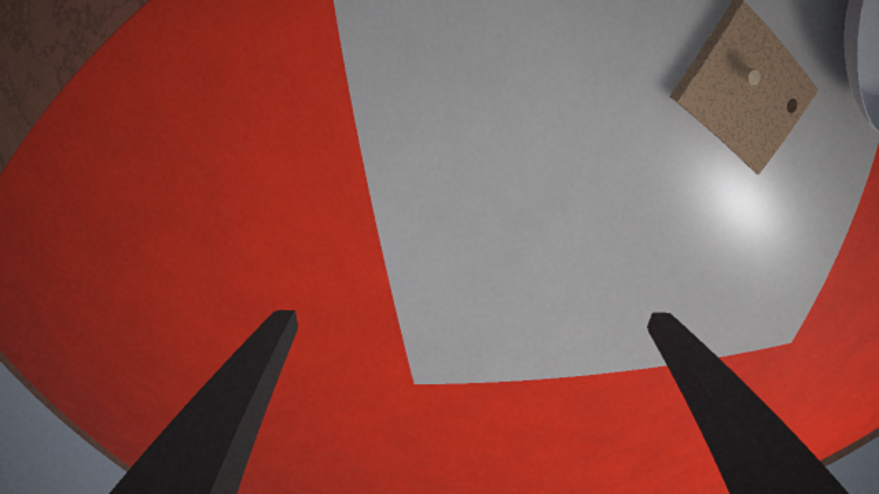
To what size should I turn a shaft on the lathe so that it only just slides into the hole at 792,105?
0.010 meters

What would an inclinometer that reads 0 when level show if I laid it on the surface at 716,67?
0°

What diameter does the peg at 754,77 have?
0.009 meters

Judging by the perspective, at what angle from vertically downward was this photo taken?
36°

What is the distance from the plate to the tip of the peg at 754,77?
0.011 meters

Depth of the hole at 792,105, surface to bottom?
0.005 meters

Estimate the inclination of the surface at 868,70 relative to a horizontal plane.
0°

